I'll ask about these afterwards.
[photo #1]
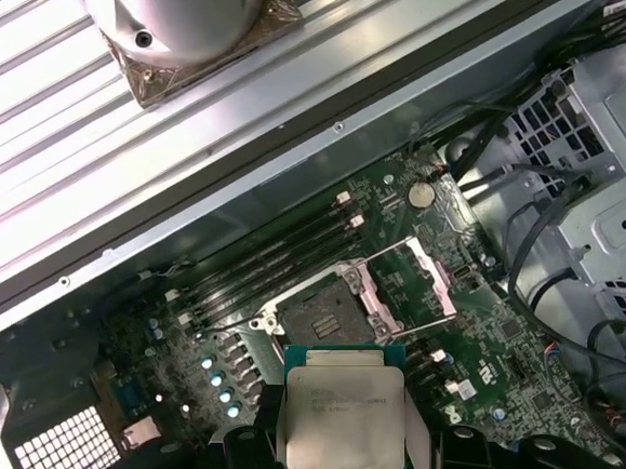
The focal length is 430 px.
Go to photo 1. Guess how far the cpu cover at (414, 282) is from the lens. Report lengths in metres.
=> ~0.329 meters
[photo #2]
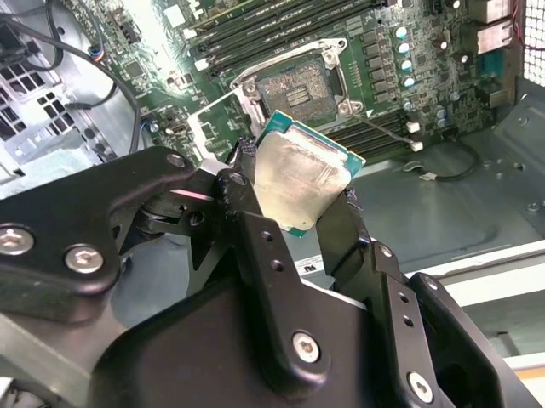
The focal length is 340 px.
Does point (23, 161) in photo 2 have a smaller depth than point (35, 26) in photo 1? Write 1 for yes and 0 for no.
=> 1
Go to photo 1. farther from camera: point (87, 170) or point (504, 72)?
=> Point (87, 170)
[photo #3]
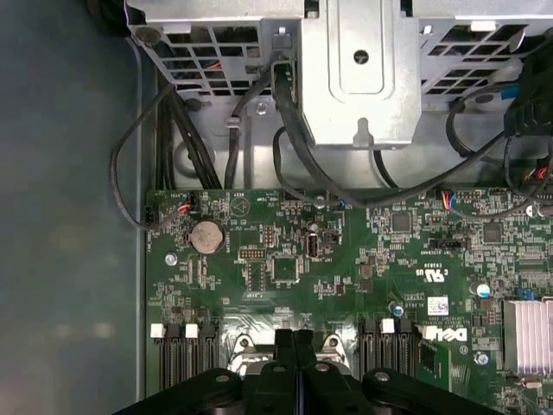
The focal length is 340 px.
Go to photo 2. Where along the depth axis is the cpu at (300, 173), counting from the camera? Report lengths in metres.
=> ~0.144 meters
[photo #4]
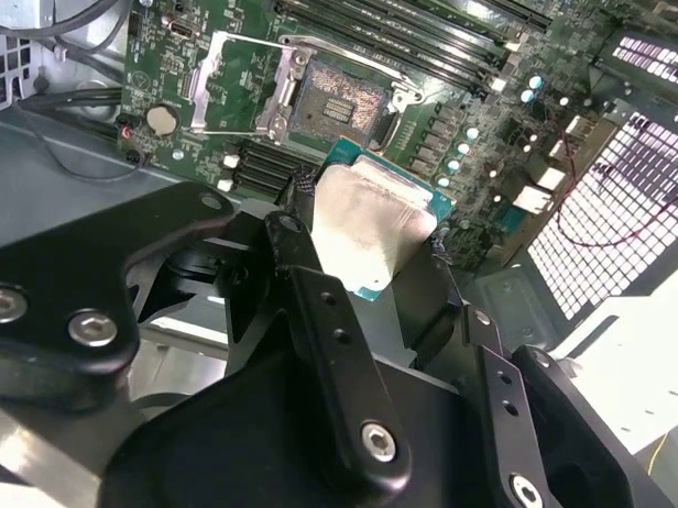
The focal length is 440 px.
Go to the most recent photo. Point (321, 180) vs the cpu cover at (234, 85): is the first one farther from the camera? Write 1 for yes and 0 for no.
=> 0
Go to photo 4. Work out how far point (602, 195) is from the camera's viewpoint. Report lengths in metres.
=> ~0.267 meters
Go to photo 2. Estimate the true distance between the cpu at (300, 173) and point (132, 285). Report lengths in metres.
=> ~0.253 meters
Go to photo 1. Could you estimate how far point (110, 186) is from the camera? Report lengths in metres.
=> ~0.370 meters
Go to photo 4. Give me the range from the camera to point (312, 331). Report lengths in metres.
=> ~0.076 meters
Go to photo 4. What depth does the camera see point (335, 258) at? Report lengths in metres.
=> ~0.147 meters
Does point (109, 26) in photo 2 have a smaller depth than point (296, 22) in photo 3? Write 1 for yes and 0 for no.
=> 0
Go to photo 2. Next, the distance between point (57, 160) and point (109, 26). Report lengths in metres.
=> ~0.115 meters
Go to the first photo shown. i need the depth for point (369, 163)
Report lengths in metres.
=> ~0.335 meters
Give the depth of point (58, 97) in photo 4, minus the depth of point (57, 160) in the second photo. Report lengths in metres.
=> 0.057 meters
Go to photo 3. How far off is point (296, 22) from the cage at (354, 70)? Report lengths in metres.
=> ~0.033 meters
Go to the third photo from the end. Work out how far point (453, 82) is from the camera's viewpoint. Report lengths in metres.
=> ~0.286 meters
